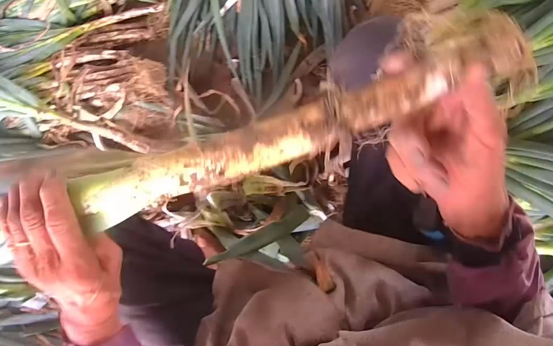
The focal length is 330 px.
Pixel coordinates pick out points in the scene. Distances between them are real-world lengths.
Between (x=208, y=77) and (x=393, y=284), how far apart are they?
26.47 inches

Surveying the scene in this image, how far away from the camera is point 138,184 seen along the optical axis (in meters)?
0.188

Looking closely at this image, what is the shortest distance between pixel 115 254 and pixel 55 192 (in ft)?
0.238

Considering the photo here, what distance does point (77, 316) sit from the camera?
21.6cm

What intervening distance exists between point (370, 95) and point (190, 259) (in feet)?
1.332

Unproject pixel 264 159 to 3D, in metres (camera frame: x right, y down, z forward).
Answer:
(-0.007, -0.008, 0.186)

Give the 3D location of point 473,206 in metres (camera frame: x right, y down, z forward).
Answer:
(0.149, 0.026, 0.209)

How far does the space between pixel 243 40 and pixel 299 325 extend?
2.308 feet

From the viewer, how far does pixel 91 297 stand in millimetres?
201

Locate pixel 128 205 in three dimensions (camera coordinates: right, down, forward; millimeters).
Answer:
(-94, 22, 192)

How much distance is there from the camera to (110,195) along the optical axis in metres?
0.190

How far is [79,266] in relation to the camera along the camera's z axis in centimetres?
18.4

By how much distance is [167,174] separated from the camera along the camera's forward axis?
187 millimetres

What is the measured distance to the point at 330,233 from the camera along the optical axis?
17.80 inches

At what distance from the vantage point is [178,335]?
37.2 centimetres

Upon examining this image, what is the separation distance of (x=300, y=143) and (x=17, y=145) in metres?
0.887

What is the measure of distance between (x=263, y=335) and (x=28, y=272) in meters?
0.245

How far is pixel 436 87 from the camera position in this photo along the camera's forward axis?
0.175 m
